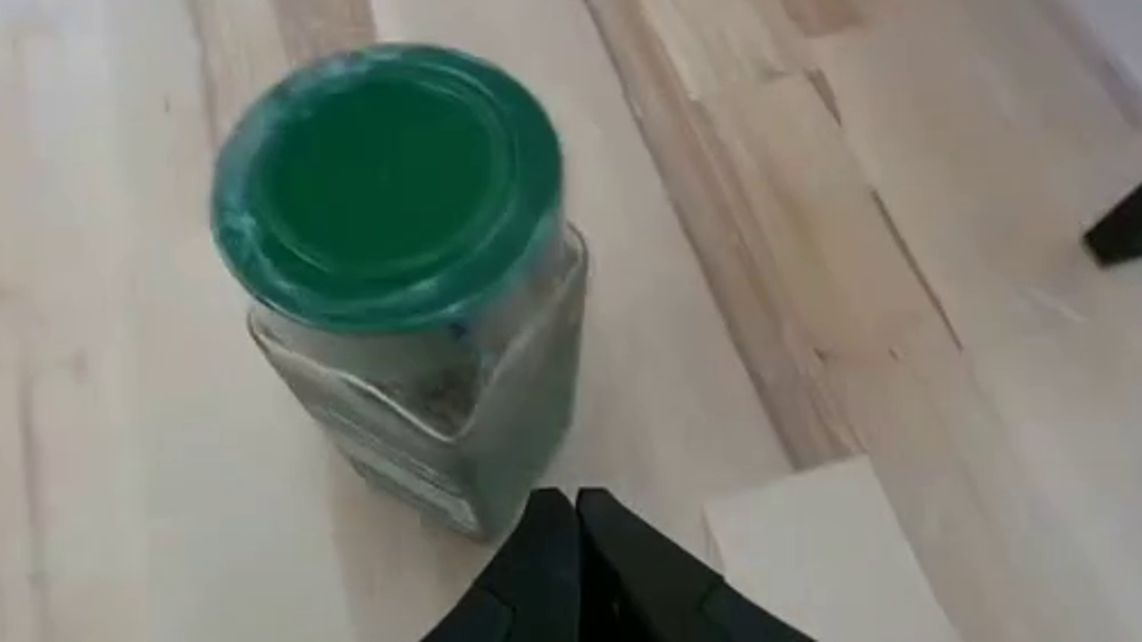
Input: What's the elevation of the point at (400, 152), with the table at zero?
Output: 11.0 cm.
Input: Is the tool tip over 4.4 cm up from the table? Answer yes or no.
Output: Yes.
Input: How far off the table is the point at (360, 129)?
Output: 11.0 cm.
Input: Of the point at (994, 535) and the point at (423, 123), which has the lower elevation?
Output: The point at (994, 535).
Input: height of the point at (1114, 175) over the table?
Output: 0.0 cm.
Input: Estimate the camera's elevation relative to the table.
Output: 18.1 cm.
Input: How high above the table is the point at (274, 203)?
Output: 10.9 cm.
